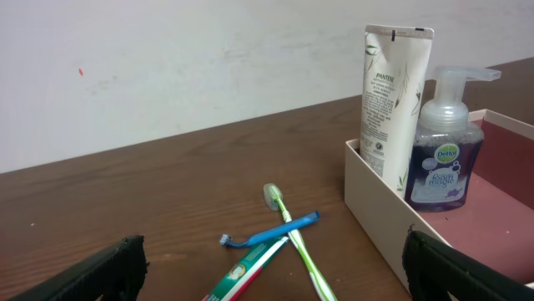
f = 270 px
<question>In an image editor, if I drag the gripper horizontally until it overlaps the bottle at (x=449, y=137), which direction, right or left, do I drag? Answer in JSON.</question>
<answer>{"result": "right"}</answer>
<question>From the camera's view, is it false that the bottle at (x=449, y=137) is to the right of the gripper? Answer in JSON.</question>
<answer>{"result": "no"}</answer>
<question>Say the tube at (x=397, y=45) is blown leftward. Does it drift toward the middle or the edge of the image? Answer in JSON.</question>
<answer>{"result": "the middle"}</answer>
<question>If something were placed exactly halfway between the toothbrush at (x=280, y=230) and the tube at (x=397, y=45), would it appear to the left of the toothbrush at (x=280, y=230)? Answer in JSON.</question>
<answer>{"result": "no"}</answer>
